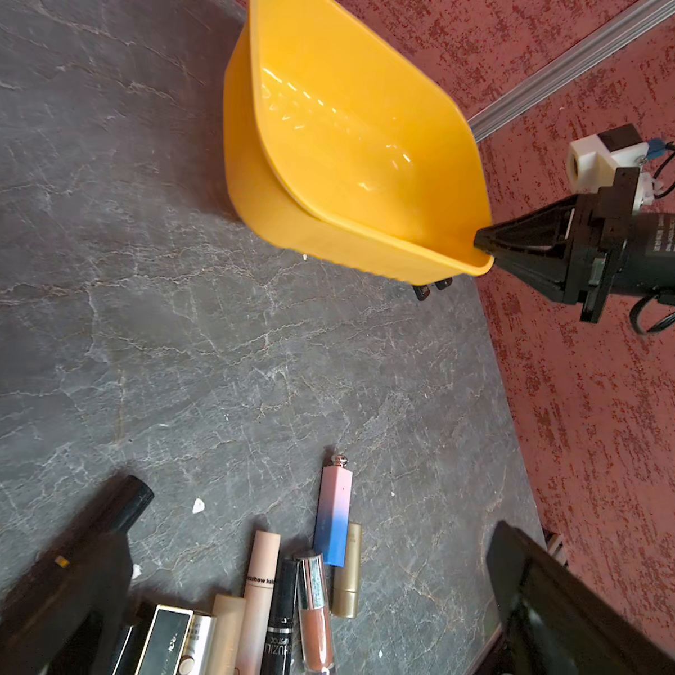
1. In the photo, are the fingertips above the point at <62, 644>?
Yes.
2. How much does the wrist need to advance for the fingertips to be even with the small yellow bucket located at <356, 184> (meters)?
I'd say 0.291 meters.
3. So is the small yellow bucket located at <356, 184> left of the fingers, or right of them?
Right, I think.
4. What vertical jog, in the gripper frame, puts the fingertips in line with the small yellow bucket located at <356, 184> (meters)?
Move 0.048 meters up.
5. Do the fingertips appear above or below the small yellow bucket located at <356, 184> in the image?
In the image, the fingertips are below the small yellow bucket located at <356, 184>.
